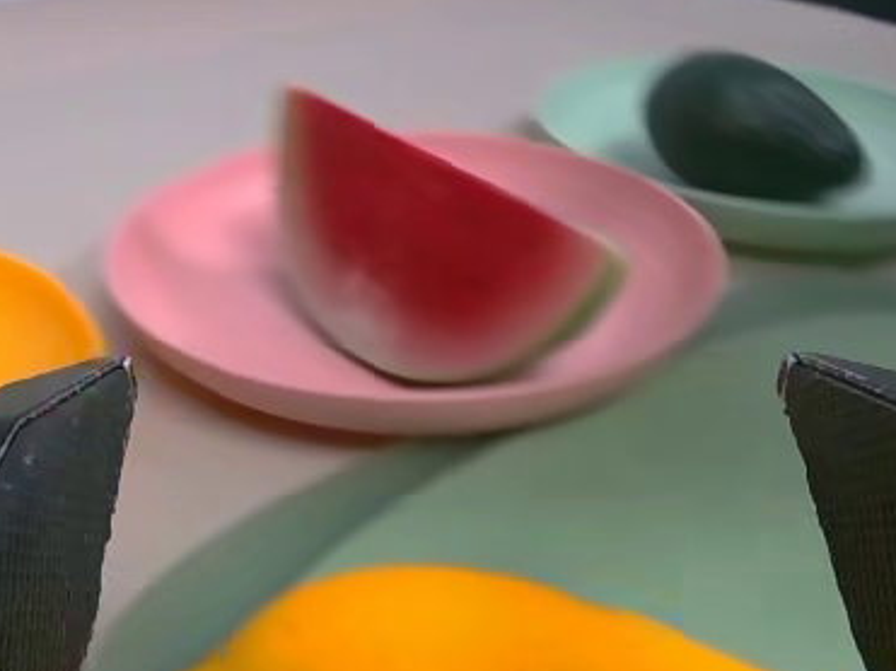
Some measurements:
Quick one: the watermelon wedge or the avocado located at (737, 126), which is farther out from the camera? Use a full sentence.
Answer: For the avocado located at (737, 126) versus the watermelon wedge, the deeper object is the avocado.
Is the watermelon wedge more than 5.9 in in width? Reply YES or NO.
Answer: NO
